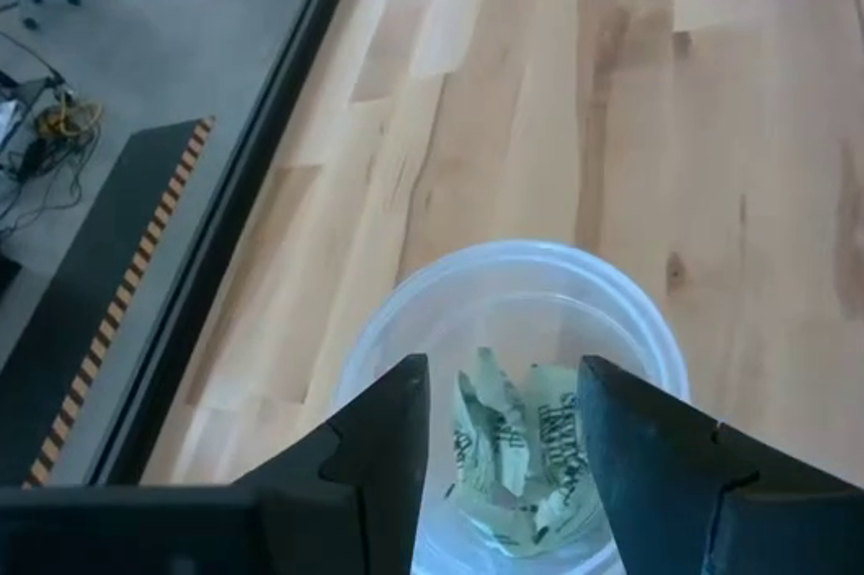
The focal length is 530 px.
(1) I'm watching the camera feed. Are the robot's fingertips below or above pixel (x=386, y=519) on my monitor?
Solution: The robot's fingertips appear above pixel (x=386, y=519) in the photo.
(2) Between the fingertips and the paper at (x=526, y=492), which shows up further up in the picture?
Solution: The fingertips are further up in the picture.
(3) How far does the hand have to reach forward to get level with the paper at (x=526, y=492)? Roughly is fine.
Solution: Roughly 56 millimeters.
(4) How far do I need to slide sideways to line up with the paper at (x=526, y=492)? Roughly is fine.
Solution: About 15 millimeters to the right.
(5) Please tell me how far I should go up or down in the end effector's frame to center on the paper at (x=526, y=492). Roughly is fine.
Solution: A correction of 79 millimeters down.
